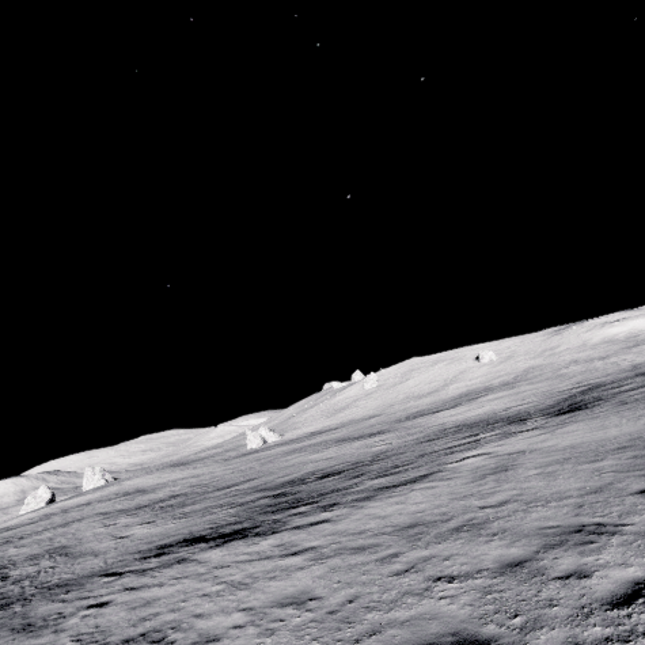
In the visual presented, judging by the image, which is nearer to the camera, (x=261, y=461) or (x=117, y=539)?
(x=117, y=539)

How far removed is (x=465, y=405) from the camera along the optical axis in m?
46.3

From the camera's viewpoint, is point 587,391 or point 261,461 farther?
point 261,461

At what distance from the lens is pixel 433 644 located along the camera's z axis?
606 cm

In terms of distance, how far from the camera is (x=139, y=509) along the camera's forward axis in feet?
114

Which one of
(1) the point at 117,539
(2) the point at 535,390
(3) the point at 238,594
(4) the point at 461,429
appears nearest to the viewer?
(3) the point at 238,594

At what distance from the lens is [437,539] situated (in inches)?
396

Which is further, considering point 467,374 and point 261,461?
point 467,374

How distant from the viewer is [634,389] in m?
26.1

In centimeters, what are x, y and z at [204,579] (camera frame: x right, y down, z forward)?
(-319, 705, 1210)

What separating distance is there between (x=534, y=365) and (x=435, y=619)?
217 feet

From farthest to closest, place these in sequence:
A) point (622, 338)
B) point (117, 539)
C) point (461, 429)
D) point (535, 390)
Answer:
point (622, 338) → point (535, 390) → point (461, 429) → point (117, 539)

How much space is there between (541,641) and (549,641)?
0.10 m

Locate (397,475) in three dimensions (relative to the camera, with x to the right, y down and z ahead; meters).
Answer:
(3.38, 6.90, 19.34)

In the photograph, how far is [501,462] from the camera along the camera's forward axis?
53.2 feet

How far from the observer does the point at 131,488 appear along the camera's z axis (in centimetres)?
5642

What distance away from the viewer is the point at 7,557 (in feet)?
88.7

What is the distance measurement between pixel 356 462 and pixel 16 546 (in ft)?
80.3

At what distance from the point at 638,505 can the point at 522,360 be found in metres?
69.6

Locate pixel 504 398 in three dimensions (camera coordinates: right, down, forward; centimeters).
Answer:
(1818, 771, 4263)

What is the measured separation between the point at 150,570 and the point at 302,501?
6.81 m

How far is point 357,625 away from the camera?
7192 mm

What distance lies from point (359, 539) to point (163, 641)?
5094mm
